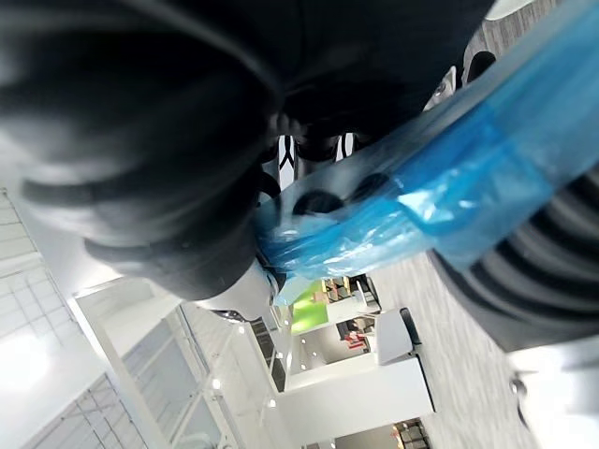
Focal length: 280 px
Estimate the distance from the camera to point 345,162.
Answer: 10.1 cm
How far do you reckon point 457,55 is from point 250,149?
Answer: 5.2 cm
Which is the more distant of point 309,204 and point 457,55?
Answer: point 309,204
